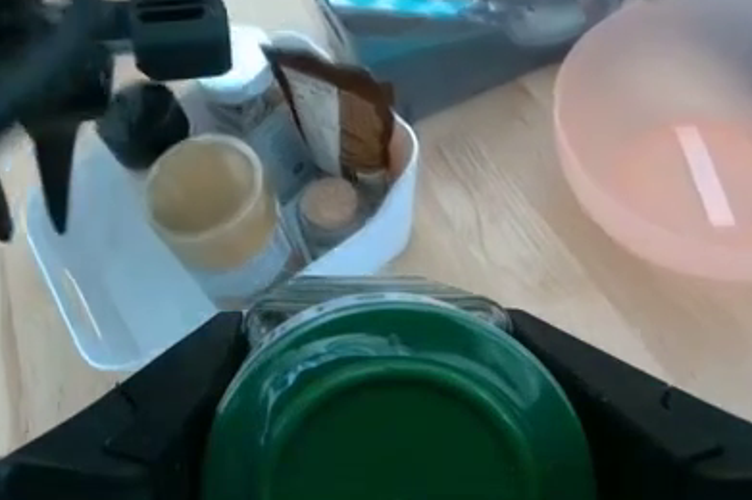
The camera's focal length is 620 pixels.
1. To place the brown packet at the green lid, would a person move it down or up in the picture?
down
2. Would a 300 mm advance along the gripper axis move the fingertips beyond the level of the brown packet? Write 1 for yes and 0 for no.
1
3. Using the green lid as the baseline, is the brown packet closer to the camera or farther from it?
farther
